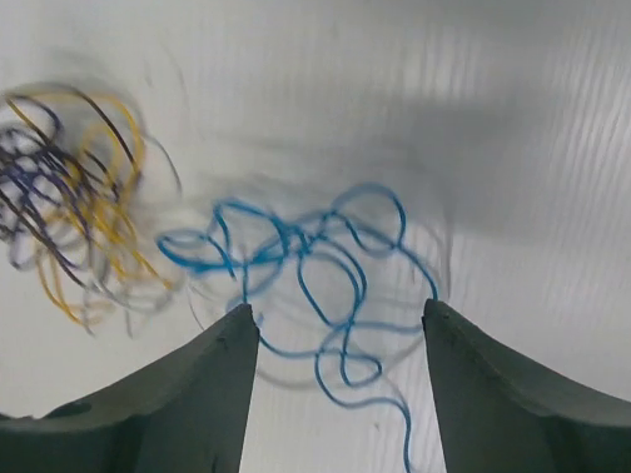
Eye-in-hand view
Q: From the camera's point of view, is point column 198, row 417 more than 4 centimeters away? True or false?
A: true
Q: How far does point column 383, row 441 lie from the point of view of this shot, in cm?
A: approx. 23.7 centimeters
Q: How far does the camera sit from point column 241, row 239, in cm?
A: approx. 22.7 centimeters
Q: How far into the scene is point column 448, row 337, counting from the camera, in cm?
A: approx. 11.5 centimeters
Q: How far into the scene is point column 51, row 180, counting from the camera, in cm?
A: approx. 21.7 centimeters
Q: How far does point column 609, row 179 lie from the point of view of this shot, in cm?
A: approx. 16.6 centimeters
Q: what is distance of point column 566, row 348 to the camera
(Unit: cm)
A: approx. 19.0 centimeters
Q: need distance point column 566, row 348 to point column 448, row 337
(Unit: cm)
A: approx. 10.5 centimeters
